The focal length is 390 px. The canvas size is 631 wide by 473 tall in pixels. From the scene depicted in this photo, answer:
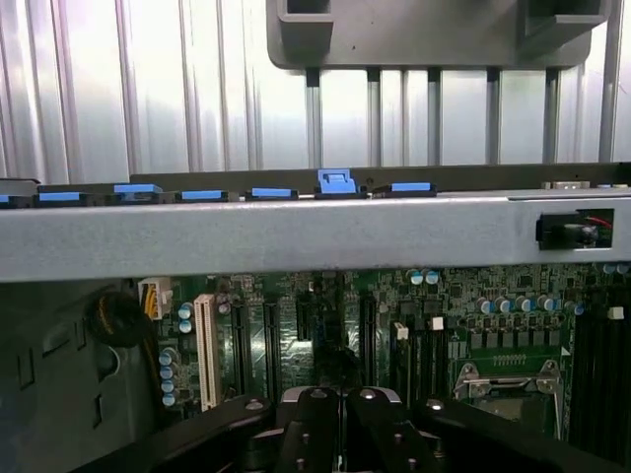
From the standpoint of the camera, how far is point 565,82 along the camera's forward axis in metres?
0.256

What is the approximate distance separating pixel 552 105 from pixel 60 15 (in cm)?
32.2

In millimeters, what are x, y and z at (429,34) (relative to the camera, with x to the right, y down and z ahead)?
(73, -131, 244)

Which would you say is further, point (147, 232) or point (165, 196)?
point (165, 196)

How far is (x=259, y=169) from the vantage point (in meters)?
0.254

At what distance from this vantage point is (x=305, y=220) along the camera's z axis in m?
0.091

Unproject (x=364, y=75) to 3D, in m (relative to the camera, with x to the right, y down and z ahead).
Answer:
(0.032, -0.107, 0.250)

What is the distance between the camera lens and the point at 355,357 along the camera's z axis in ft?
0.823

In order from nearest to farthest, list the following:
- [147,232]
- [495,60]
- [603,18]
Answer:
[147,232]
[603,18]
[495,60]

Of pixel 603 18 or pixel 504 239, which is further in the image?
pixel 603 18

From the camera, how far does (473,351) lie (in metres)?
0.254

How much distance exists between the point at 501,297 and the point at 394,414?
0.606ft

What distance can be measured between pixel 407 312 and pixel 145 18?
0.814 ft

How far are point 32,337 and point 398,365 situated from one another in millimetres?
192

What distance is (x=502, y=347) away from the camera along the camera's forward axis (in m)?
0.250

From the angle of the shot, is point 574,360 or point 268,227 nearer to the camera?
point 268,227

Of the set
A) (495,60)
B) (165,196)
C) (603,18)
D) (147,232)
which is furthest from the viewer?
(495,60)

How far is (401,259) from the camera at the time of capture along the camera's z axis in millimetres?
93

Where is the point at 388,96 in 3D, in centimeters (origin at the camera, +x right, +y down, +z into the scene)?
(4.9, -9.5, 25.3)

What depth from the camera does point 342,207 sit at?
0.092m

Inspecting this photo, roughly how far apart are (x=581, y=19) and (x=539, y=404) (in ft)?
0.773

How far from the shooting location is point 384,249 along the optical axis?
0.093 m

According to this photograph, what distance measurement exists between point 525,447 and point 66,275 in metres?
0.109
